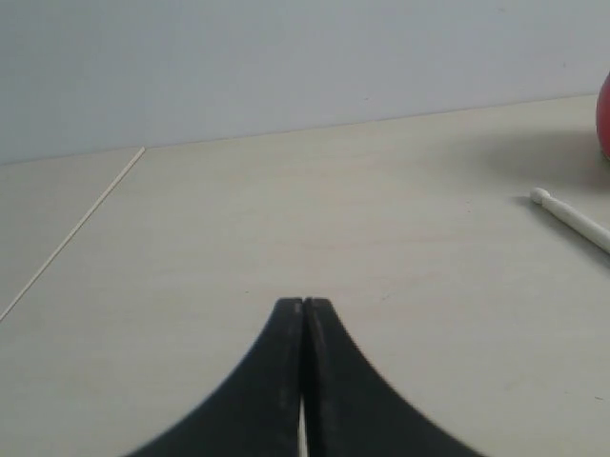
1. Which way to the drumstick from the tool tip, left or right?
right
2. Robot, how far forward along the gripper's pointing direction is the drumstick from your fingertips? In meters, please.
0.271 m
